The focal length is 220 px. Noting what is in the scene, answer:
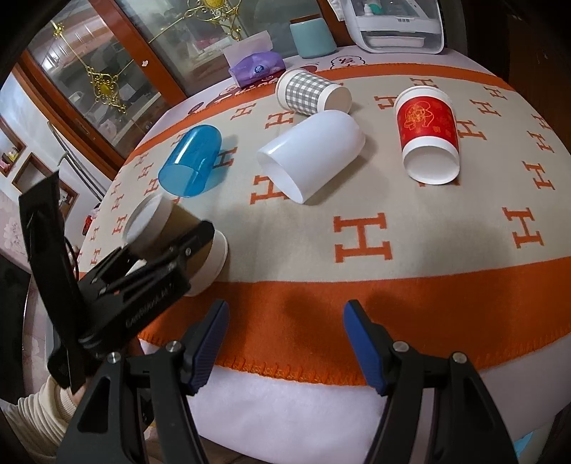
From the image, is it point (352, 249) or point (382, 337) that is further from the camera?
point (352, 249)

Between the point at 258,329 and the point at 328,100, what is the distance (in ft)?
0.831

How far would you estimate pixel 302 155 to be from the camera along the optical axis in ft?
0.541

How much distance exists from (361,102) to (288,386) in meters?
0.353

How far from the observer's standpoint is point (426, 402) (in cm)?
9.7

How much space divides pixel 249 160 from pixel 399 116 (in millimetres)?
190

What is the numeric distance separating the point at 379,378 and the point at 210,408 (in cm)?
16.2

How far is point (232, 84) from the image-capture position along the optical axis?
0.519 metres

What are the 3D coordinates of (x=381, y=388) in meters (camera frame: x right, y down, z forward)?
(0.034, 0.051, 0.060)

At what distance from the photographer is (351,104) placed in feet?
0.780

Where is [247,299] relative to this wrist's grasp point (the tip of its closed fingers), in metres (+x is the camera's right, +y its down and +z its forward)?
(-0.034, 0.009, 0.051)

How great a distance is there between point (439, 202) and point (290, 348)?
0.177 meters

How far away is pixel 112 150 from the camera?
92.4 cm

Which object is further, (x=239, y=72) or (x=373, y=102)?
(x=239, y=72)

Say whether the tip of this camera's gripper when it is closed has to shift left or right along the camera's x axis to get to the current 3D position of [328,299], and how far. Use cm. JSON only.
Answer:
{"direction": "right", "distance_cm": 3.0}

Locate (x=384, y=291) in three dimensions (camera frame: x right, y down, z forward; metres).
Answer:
(0.072, 0.033, 0.145)

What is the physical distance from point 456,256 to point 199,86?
951 mm

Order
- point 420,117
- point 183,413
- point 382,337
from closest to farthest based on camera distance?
point 183,413, point 382,337, point 420,117

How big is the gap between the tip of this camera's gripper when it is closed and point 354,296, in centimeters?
5.4

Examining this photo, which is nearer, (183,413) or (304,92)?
(183,413)

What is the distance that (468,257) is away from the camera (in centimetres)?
12.9

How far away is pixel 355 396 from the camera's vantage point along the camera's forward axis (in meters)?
0.118

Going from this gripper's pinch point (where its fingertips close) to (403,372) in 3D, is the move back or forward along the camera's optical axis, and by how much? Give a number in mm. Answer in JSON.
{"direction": "back", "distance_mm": 72}

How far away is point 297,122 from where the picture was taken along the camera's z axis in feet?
0.915

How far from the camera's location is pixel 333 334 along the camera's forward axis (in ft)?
0.474

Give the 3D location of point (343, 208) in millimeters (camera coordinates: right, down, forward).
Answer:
(51, -33, 189)

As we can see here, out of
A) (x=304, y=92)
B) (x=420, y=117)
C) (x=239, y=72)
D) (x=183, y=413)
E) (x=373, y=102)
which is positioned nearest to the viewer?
(x=183, y=413)
